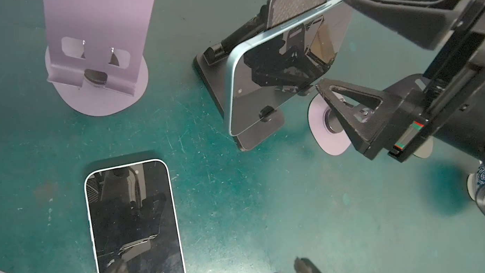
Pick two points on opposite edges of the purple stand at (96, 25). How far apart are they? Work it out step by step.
Actual span: about 6.2 cm
Edge pixels: (46, 29), (149, 22)
Span in the image = sqrt((149 - 46)^2 + (29 - 22)^2) = 103 px
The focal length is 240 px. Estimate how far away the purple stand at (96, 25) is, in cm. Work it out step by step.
Depth = focal length * actual span / span in the image = 240 * 6.2 / 103 = 14.4 cm
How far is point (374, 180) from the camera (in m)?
0.345
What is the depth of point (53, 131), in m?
0.201
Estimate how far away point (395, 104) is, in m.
0.219
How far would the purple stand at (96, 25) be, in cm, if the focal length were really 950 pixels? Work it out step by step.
Depth = focal length * actual span / span in the image = 950 * 6.2 / 103 = 57.2 cm
